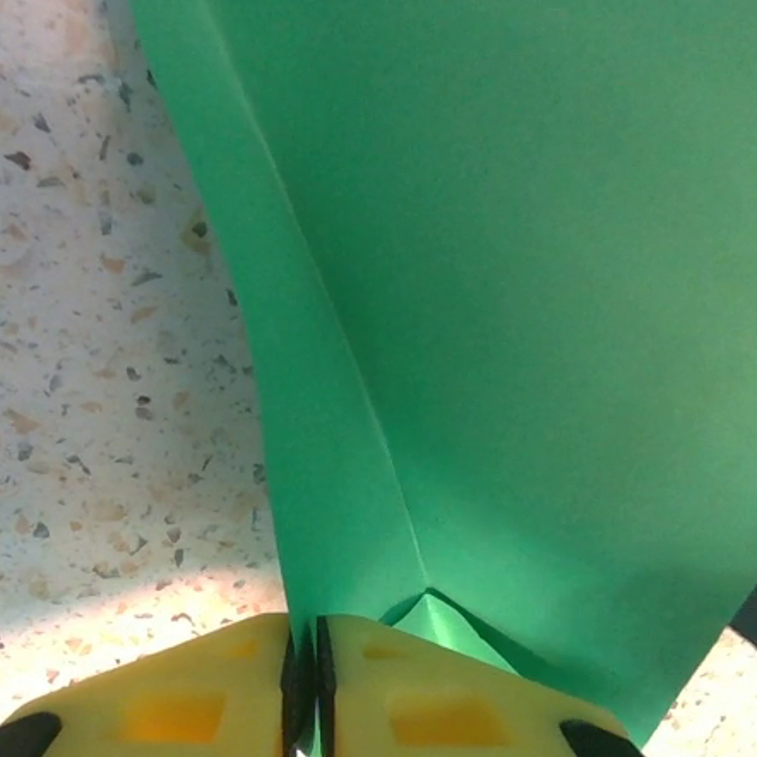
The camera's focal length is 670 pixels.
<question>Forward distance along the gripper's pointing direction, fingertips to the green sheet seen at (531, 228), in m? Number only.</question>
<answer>0.029</answer>
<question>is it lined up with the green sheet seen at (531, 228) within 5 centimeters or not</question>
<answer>no</answer>
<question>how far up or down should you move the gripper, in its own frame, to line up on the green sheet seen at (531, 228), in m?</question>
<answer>0.052 up</answer>
